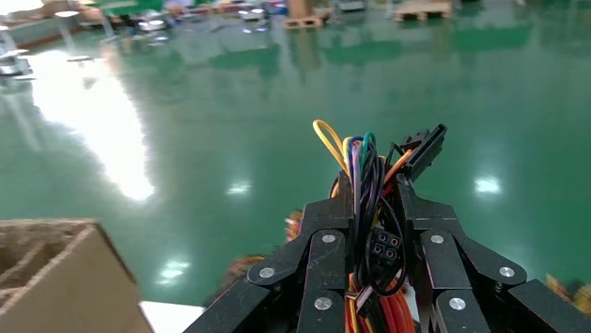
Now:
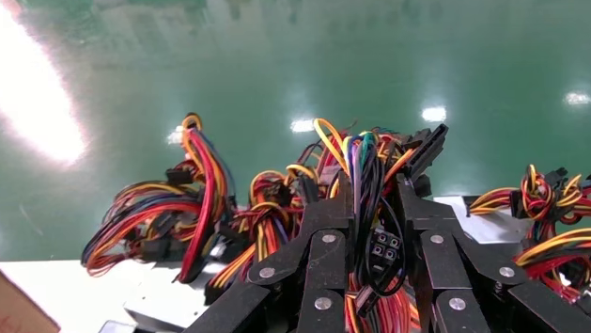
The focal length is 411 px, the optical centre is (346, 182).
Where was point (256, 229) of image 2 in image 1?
hidden
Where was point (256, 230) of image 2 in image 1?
hidden
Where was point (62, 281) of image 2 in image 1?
[162, 321]
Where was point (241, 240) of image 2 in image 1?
hidden
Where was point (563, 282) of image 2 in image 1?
out of view
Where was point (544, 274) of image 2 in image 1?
out of view
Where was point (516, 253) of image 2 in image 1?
out of view
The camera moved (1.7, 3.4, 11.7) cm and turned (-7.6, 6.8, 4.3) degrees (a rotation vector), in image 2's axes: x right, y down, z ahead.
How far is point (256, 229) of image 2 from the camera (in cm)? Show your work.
Match in image 1: hidden, so can't triangulate
Estimated depth ≈ 34.8 cm
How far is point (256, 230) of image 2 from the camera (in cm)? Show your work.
Match in image 1: hidden, so can't triangulate
Estimated depth ≈ 34.8 cm
